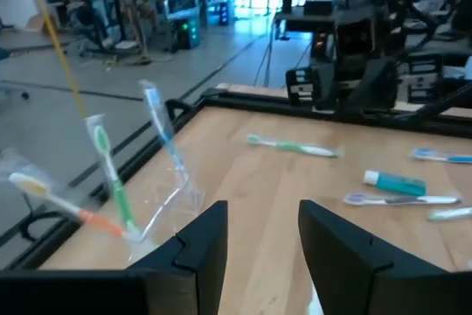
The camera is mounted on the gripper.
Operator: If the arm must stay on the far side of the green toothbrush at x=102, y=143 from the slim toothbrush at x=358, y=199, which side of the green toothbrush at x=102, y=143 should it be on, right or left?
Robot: left
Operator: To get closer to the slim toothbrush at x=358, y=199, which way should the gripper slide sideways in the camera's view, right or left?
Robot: right
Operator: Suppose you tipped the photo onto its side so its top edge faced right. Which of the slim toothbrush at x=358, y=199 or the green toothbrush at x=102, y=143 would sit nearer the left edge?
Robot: the slim toothbrush
